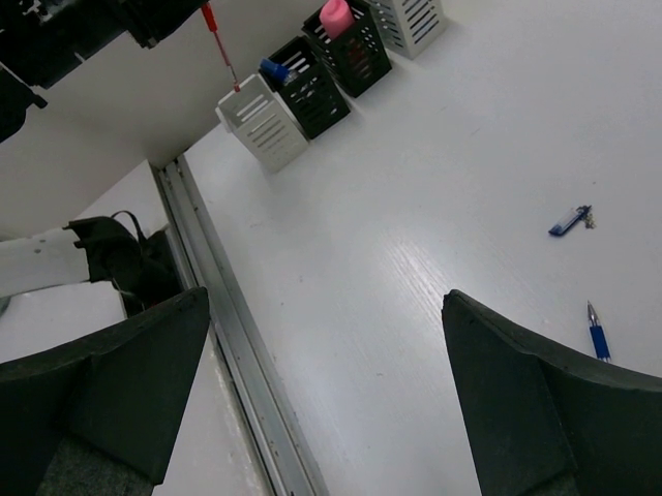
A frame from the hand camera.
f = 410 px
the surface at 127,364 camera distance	9 centimeters
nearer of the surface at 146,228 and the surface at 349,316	The surface at 349,316
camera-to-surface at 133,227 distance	71 centimeters
